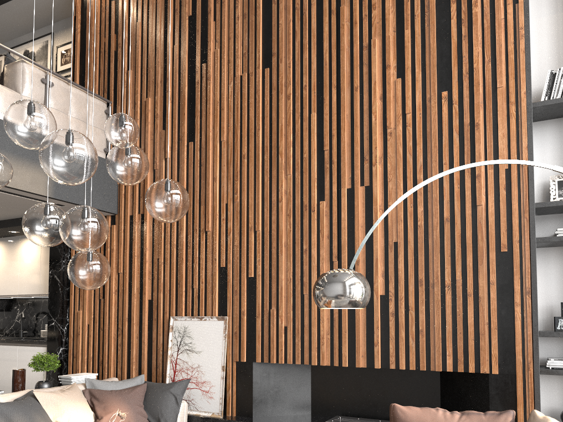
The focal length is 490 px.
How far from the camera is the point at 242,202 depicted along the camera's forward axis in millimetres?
4964

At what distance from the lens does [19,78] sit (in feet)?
16.3

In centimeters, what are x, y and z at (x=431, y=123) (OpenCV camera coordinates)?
(127, -73, 427)

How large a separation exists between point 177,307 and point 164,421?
1262mm

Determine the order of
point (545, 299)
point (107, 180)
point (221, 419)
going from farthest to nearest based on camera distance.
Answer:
1. point (107, 180)
2. point (221, 419)
3. point (545, 299)

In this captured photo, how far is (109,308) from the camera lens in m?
5.56

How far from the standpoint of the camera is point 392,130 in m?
4.41

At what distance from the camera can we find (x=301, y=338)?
441cm

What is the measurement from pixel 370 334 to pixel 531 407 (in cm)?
135

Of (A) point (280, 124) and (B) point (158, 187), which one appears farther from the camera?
(A) point (280, 124)

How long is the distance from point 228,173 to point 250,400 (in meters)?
2.31

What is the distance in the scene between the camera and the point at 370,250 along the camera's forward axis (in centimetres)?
429

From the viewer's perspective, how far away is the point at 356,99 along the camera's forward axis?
181 inches

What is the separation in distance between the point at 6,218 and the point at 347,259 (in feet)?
14.0

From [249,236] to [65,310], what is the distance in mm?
2674

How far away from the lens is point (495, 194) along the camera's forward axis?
3.93 meters

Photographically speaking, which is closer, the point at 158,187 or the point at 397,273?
the point at 158,187

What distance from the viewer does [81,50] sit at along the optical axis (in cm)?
651

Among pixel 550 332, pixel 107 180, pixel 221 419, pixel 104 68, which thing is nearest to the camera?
pixel 550 332

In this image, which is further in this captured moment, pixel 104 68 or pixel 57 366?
pixel 104 68

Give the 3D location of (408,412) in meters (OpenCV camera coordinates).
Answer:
(0.80, 1.26, 2.89)

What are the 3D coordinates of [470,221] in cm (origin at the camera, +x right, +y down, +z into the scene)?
(153, 9, 395)

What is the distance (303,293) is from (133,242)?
2.20 m
